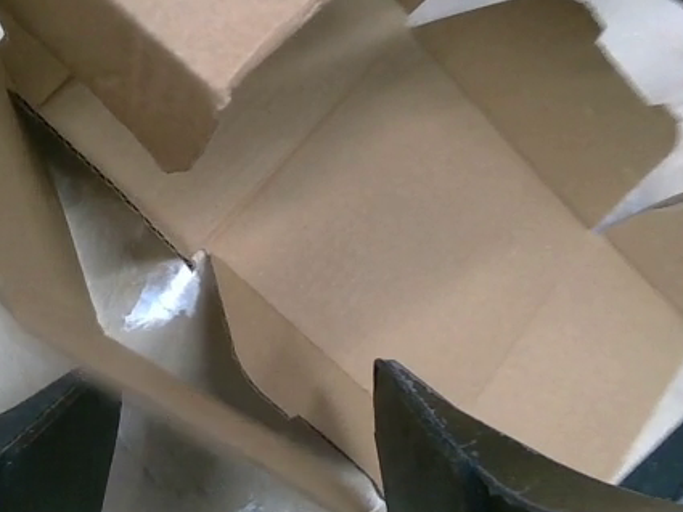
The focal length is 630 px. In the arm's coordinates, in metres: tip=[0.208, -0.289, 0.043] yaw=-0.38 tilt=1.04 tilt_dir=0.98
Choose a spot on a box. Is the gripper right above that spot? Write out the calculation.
Box: at (396, 193)
Going straight down, the gripper lands at: (211, 374)
Offset right in the picture: about 0.059 m
Offset up in the picture: about 0.059 m
Picture right, in the arm's axes = (cos(yaw), sin(yaw)) = (cos(-0.38), sin(-0.38)) = (0.929, -0.371)
Picture up, in the arm's axes = (-sin(yaw), cos(yaw)) = (0.371, 0.929)
Move = offset right * picture right + offset up * picture up = 0.059 * (0.929, -0.371) + 0.059 * (0.371, 0.929) = (0.077, 0.033) m
New position = tip + move = (0.208, -0.289) + (0.077, 0.033) = (0.285, -0.256) m
Length of the move = sqrt(0.077^2 + 0.033^2) = 0.084 m
Lined up (within 0.02 m)? 0.084 >= 0.02, so no
